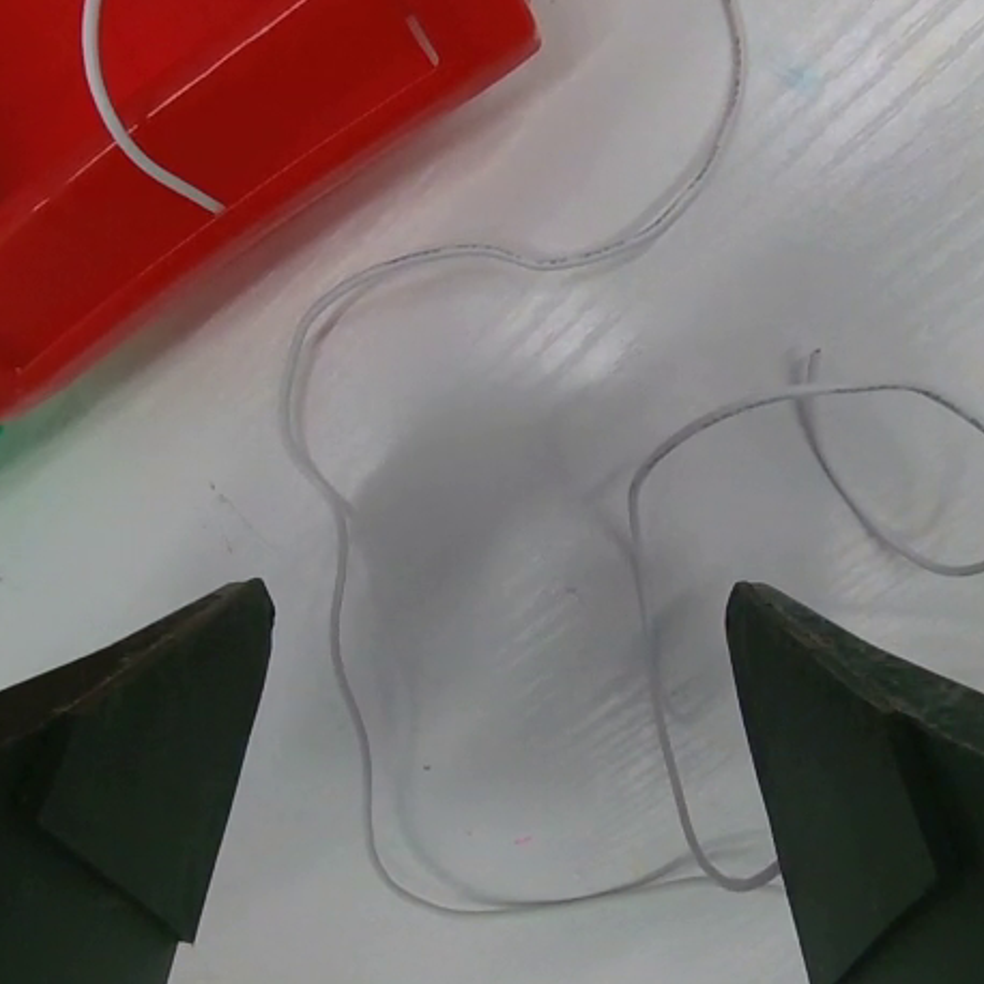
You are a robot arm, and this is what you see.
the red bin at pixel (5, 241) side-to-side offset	75 mm left.
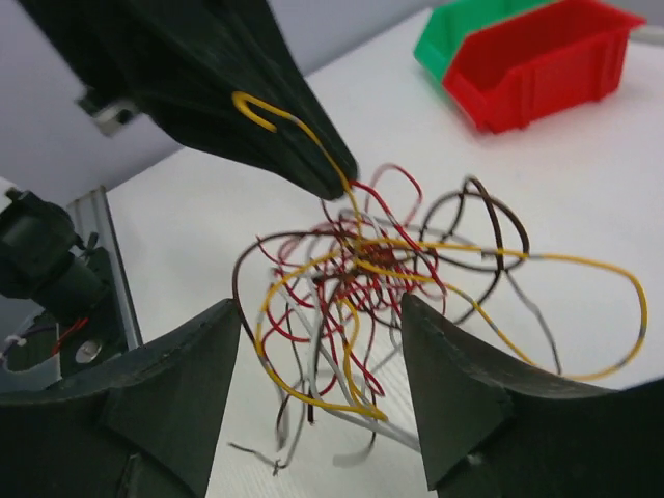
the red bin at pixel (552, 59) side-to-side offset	224 mm right.
